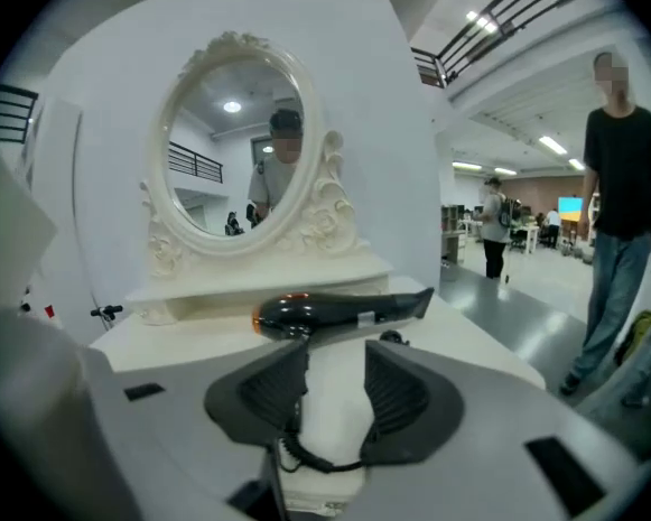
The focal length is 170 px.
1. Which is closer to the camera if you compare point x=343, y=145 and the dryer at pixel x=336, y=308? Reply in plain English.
The dryer at pixel x=336, y=308 is closer.
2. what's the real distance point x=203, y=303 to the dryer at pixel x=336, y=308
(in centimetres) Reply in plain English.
Straight line: 38.5 centimetres.
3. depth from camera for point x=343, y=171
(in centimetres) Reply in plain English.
It's 40.9 centimetres away.
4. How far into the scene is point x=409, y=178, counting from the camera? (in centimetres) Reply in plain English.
Depth: 44.5 centimetres.
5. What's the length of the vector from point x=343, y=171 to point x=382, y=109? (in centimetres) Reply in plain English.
It's about 24.9 centimetres.
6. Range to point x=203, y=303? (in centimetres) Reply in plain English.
40.5 centimetres or so.
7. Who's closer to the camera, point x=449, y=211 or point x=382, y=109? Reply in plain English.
The closer one is point x=382, y=109.
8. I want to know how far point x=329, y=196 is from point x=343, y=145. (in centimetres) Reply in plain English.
It's about 15.4 centimetres.
